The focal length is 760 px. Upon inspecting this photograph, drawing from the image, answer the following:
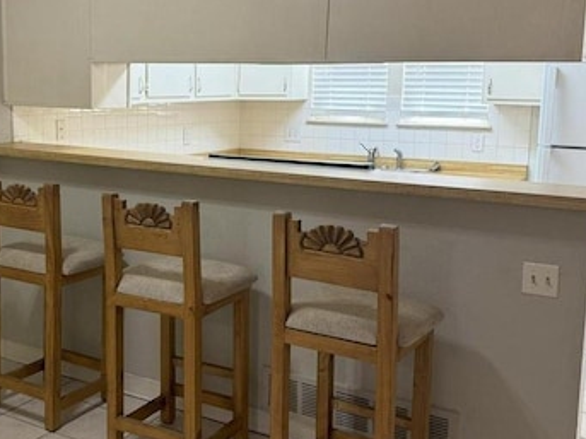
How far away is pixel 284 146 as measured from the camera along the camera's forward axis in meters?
5.72

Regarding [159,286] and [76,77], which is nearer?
[159,286]

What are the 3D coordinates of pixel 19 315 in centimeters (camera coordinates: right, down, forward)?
(-142, 50, 383)

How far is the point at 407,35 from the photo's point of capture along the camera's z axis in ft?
9.32

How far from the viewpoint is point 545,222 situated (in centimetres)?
267

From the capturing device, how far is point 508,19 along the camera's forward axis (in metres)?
2.69

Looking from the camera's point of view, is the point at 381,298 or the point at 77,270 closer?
the point at 381,298

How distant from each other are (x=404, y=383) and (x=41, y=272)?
1502 mm

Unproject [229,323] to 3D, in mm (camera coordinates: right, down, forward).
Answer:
(-273, 443, 3267)

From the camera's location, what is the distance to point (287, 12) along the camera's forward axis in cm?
304

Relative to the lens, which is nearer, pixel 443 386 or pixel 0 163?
pixel 443 386

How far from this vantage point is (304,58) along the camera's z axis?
3047 millimetres

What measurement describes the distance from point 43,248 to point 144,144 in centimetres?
163

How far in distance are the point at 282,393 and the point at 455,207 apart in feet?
2.93

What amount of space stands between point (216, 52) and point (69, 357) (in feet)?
5.09

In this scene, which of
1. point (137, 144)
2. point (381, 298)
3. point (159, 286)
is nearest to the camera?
point (381, 298)

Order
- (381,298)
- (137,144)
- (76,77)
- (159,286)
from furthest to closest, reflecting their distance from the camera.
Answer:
(137,144) > (76,77) > (159,286) > (381,298)

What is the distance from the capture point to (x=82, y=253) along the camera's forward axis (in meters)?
3.18

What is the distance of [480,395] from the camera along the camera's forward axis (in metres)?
2.85

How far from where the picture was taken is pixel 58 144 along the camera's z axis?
396cm

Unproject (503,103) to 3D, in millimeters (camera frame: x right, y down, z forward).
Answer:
(1274, -718, 4817)

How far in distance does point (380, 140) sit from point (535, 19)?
2.77 meters

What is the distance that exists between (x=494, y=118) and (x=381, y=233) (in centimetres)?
306
